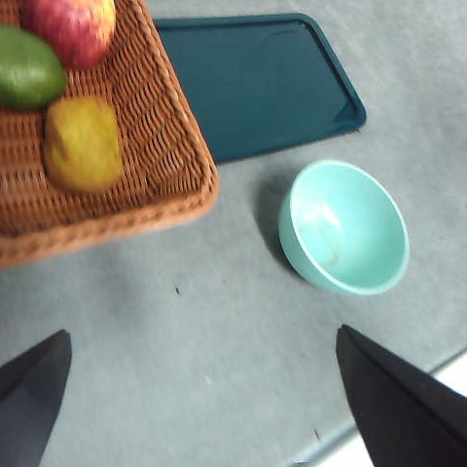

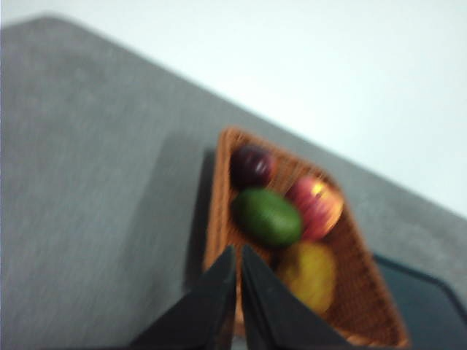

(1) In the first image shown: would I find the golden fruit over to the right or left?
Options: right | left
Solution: left
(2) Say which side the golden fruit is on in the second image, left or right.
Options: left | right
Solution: right
